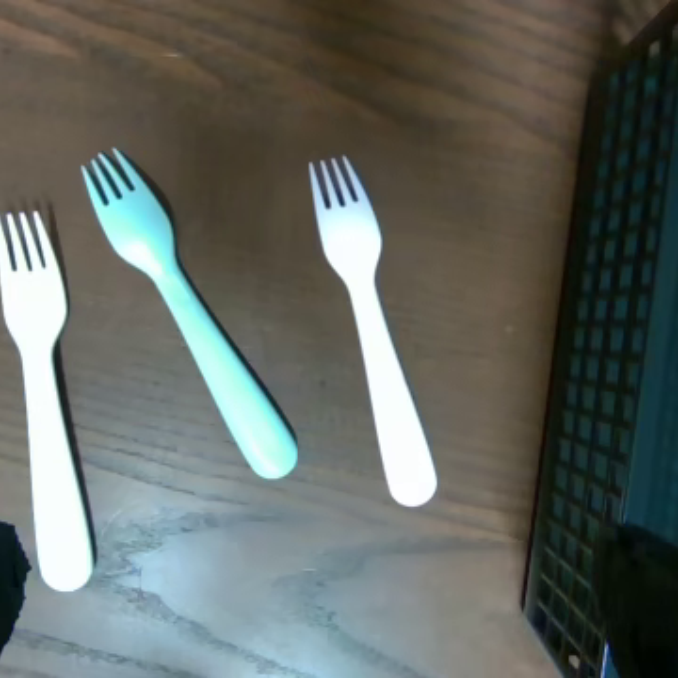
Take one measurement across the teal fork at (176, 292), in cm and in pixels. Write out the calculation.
True size ≈ 16.1 cm
Endpoints: (99, 153), (279, 478)
Size in pixels = √((279 − 99)² + (478 − 153)²) = 372 px
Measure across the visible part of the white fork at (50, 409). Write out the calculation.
True size ≈ 16.5 cm
Endpoints: (22, 209), (76, 587)
Size in pixels = √((76 − 22)² + (587 − 209)²) = 382 px
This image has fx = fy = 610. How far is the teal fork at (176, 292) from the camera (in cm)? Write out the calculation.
Distance from the camera = focal length × true size ÷ size in pixels = 610 × 16.1 ÷ 372 = 26.4 cm
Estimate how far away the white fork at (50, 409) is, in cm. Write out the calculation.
Distance from the camera = focal length × true size ÷ size in pixels = 610 × 16.5 ÷ 382 = 26.3 cm
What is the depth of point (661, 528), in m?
0.287
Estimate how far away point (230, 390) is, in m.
0.268
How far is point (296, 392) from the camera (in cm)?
27.3
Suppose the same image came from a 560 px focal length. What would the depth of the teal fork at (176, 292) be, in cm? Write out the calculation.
Distance from the camera = focal length × true size ÷ size in pixels = 560 × 16.1 ÷ 372 = 24.2 cm
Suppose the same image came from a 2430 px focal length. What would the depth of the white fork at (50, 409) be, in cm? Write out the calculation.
Distance from the camera = focal length × true size ÷ size in pixels = 2430 × 16.5 ÷ 382 = 105.0 cm
